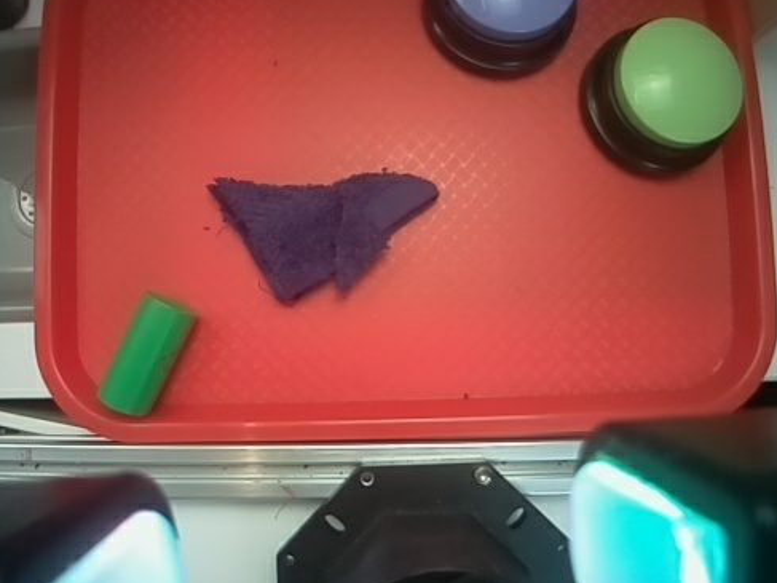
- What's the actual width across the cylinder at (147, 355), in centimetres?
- 2.8 cm
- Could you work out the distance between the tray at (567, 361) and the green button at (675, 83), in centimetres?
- 15.8 cm
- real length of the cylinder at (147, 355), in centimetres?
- 6.3 cm
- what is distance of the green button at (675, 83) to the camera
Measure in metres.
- 0.266 m
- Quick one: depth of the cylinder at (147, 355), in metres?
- 0.268 m
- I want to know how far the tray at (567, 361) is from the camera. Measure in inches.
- 11.5 in
